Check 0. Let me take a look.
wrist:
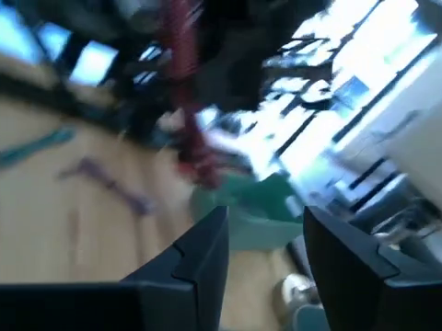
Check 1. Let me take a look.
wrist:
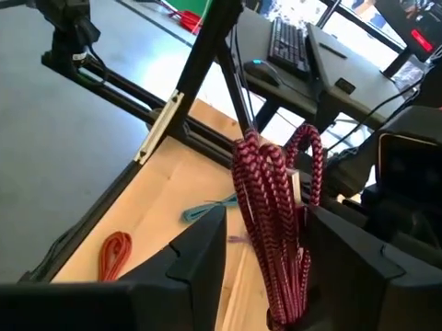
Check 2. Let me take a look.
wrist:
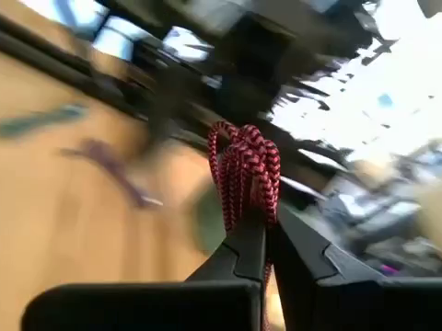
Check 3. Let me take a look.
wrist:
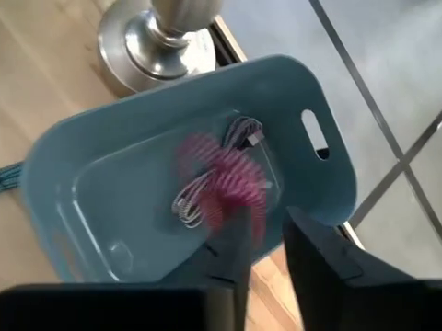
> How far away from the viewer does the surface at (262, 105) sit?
Roughly 36.2 centimeters
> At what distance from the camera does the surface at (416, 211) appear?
Roughly 183.6 centimeters
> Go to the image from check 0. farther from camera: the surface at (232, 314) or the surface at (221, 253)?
The surface at (232, 314)
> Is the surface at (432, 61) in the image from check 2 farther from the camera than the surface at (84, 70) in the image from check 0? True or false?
True
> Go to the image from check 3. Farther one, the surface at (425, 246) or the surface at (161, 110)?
The surface at (425, 246)
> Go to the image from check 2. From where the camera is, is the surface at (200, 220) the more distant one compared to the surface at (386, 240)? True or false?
False
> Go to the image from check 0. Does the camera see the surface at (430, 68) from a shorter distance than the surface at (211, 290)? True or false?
False
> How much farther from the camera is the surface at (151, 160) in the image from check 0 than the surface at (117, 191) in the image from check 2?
17.5 centimeters
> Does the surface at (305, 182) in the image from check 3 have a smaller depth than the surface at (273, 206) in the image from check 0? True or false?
True
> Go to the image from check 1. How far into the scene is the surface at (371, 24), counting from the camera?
Roughly 303.4 centimeters
